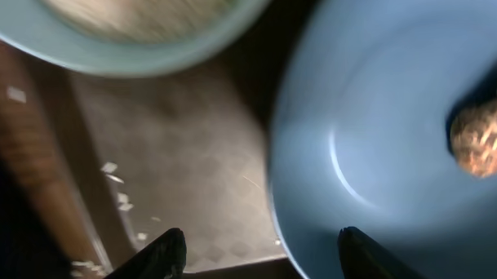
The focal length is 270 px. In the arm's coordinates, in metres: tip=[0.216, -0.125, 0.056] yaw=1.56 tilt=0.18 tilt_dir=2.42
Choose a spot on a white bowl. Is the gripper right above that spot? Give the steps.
White bowl: at (35, 32)
Going straight down, the gripper lands at: (248, 170)
Gap right in the picture ~ -0.082 m
Gap up in the picture ~ 0.071 m
Picture right, in the arm's axes = (cos(yaw), sin(yaw)) = (cos(1.56), sin(1.56)) = (0.011, 1.000)
Picture up, in the arm's axes = (-sin(yaw), cos(yaw)) = (-1.000, 0.011)
Move = gap right * picture right + gap up * picture up = -0.082 * (0.011, 1.000) + 0.071 * (-1.000, 0.011) = (-0.072, -0.081) m
Target = tip + move = (0.216, -0.125) + (-0.072, -0.081) = (0.144, -0.206) m
Length of the move = sqrt((-0.072)**2 + (-0.081)**2) = 0.108 m
Lined up (within 0.02 m)? 0.108 >= 0.02, so no
